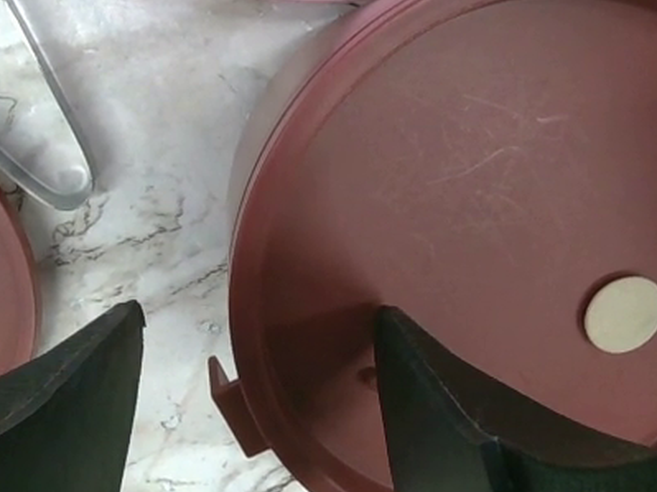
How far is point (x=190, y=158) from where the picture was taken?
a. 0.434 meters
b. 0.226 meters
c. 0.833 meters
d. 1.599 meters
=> b.
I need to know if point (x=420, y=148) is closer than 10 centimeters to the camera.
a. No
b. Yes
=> a.
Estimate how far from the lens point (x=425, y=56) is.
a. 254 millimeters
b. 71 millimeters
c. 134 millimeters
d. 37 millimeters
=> c.
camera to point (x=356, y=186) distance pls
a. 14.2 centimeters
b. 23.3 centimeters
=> a.
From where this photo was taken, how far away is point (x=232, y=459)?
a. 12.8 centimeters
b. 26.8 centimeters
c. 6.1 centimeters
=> b.
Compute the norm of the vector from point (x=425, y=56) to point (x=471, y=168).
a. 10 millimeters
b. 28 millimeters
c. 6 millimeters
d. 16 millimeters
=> b.
